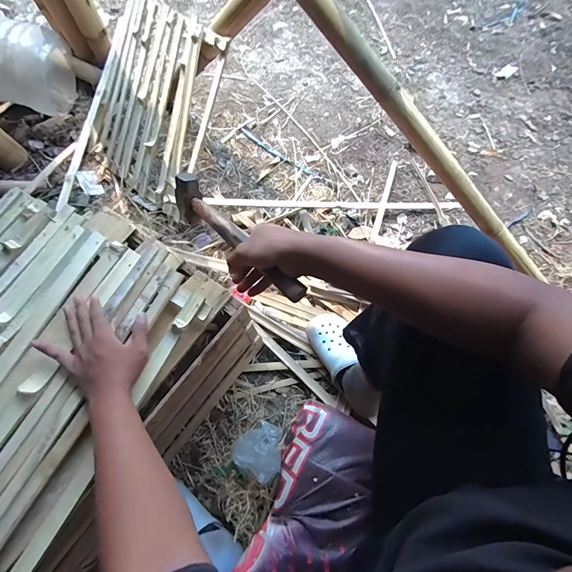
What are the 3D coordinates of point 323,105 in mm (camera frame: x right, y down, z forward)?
(145, -695, 1228)

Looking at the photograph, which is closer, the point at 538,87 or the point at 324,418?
the point at 324,418

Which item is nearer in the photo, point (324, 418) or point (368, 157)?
point (324, 418)

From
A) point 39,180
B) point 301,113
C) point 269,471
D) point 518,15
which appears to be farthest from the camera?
point 518,15

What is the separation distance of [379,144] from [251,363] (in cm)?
88.5

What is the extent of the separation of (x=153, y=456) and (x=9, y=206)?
562 mm

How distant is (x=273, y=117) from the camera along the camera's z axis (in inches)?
46.77

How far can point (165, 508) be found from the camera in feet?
1.115

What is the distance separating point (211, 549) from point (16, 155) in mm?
1241

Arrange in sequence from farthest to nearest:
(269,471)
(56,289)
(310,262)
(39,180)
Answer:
(39,180) → (269,471) → (56,289) → (310,262)

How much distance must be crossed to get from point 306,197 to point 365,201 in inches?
7.71

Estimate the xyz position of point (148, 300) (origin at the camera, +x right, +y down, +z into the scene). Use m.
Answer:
(-0.232, 0.024, 0.538)

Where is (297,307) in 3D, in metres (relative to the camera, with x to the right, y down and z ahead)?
(0.033, 0.062, 0.901)

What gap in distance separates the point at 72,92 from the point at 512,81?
164.8 centimetres

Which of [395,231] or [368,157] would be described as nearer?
[395,231]

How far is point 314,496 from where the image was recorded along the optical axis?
540 millimetres

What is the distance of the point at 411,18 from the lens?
1.388m

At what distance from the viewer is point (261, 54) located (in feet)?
4.325

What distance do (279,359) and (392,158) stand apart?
80.2 cm

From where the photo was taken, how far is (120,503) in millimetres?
326

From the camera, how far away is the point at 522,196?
3.488 feet

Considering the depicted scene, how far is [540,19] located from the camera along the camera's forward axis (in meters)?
1.415

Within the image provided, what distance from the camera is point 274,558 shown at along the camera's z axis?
1.608 ft
